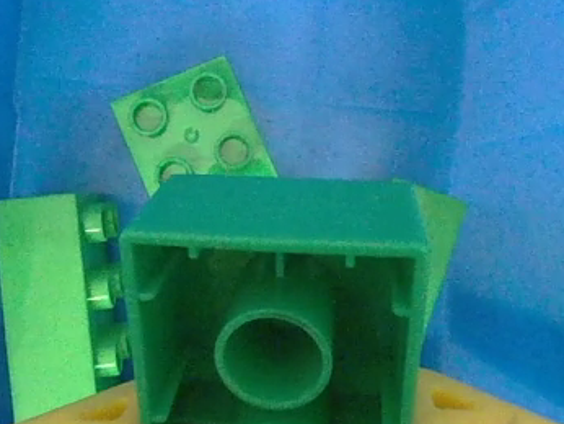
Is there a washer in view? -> No.
